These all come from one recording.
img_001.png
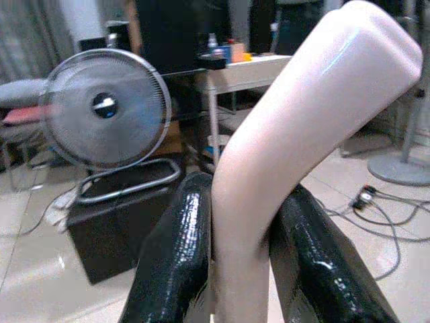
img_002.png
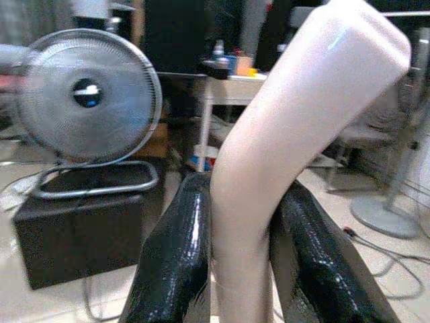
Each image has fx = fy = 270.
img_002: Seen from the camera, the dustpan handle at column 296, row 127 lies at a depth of 6.5 centimetres.
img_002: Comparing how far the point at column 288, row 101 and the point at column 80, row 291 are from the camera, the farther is the point at column 80, row 291.
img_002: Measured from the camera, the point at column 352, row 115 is 6.5 centimetres away.
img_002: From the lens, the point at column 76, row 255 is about 88.5 centimetres away.
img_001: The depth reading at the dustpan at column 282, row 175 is 6.8 centimetres.
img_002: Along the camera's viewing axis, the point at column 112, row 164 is 105.5 centimetres out.
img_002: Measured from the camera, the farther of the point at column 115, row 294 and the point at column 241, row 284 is the point at column 115, row 294.
